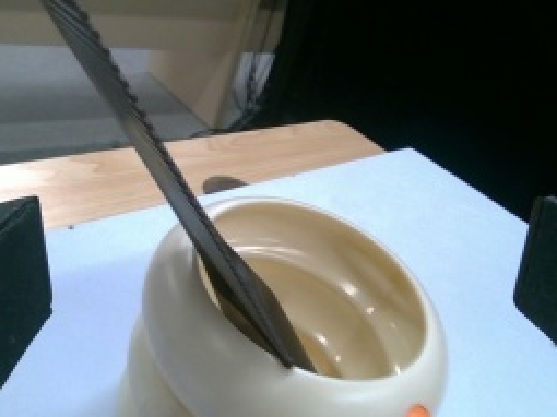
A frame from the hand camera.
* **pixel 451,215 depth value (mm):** 451
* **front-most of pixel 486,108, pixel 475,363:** pixel 475,363
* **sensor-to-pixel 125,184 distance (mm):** 361
